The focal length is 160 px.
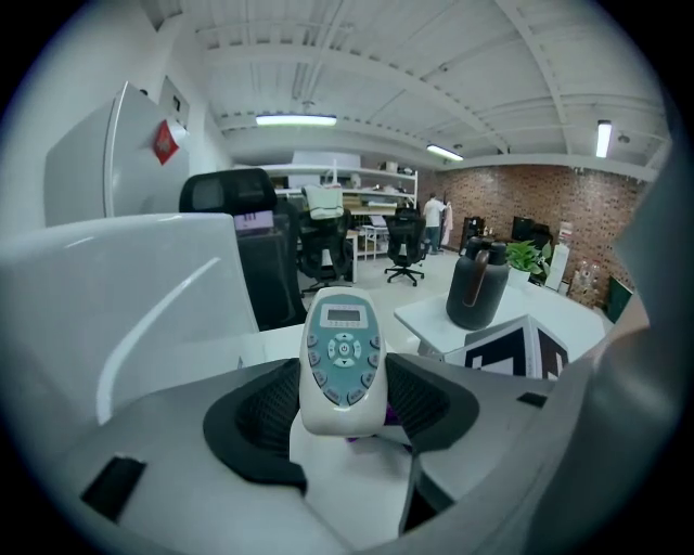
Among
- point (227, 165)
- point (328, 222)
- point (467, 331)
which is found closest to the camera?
point (467, 331)

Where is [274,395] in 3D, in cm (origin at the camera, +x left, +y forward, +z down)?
(3.2, 6.2, 5.6)

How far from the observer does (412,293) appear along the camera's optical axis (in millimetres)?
2190

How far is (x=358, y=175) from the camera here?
310.3 cm

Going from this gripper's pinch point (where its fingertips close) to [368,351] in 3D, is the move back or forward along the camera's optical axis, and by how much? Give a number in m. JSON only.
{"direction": "back", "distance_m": 0.019}

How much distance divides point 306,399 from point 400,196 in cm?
406.2

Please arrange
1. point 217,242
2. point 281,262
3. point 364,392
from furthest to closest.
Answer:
point 281,262 > point 217,242 > point 364,392

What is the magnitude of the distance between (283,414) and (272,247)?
0.62 meters

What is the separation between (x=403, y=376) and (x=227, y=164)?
13.094 ft

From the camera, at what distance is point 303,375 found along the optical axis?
8.4 cm

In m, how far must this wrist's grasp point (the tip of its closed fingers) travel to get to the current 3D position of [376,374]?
0.03

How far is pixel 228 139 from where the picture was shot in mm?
2212

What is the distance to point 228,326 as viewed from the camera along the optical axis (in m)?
0.13

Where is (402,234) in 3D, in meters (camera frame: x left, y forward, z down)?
(-0.784, 2.104, -0.542)

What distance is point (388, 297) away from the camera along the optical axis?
209.2cm

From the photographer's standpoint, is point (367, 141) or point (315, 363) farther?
point (367, 141)

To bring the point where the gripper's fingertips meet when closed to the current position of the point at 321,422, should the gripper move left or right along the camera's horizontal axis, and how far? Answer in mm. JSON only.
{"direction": "left", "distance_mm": 20}

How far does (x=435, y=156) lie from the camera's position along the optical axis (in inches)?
146.97

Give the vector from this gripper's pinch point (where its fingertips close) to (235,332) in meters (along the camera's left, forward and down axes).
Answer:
(0.124, 0.040, 0.008)

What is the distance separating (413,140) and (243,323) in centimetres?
467.2

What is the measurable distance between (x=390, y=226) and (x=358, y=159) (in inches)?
100.46

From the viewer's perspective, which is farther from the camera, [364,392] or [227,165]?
[227,165]

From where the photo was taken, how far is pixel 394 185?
361.0cm

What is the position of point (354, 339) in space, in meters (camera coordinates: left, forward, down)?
(-0.006, 0.095, 0.040)

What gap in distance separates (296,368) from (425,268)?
340.9cm

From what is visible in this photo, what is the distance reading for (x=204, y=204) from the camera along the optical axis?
448 millimetres

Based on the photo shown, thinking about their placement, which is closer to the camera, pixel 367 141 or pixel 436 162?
pixel 367 141
